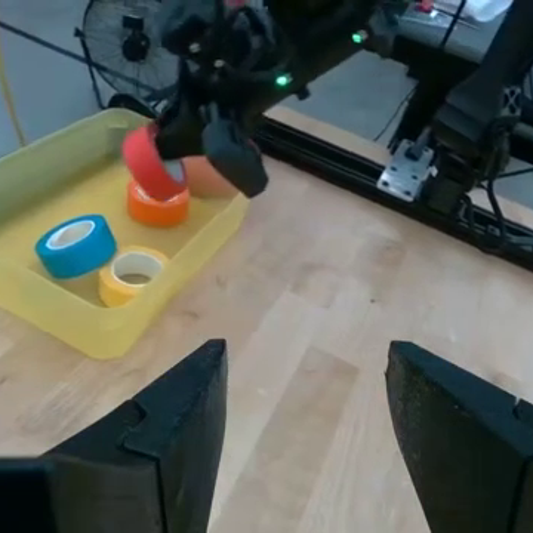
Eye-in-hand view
**Question:** Suppose the image were accidentally flipped left-to-right. On which side of centre would the yellow roll at (133,274) then be, right or left?
**Answer:** right

**Question:** Suppose the robot wants the yellow roll at (133,274) dead centre in its view. Should it rotate the camera right or left?
**Answer:** left

